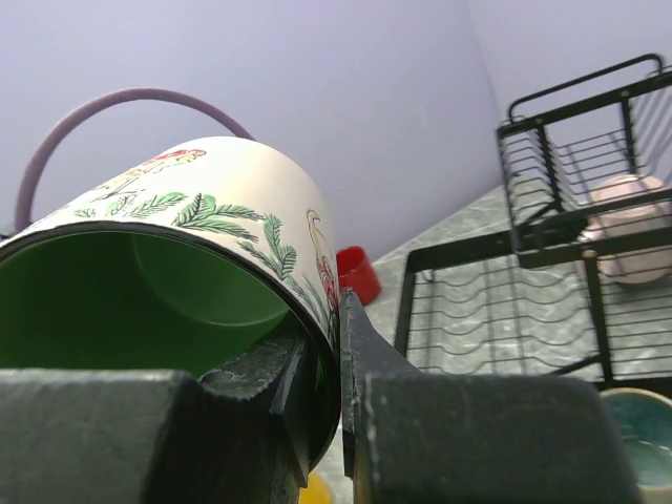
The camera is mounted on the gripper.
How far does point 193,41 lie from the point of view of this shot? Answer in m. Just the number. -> 0.66
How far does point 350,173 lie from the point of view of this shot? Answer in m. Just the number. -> 0.83
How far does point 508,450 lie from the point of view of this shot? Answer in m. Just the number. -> 0.03
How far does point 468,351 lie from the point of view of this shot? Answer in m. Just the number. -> 0.58
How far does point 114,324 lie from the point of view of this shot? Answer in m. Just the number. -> 0.15
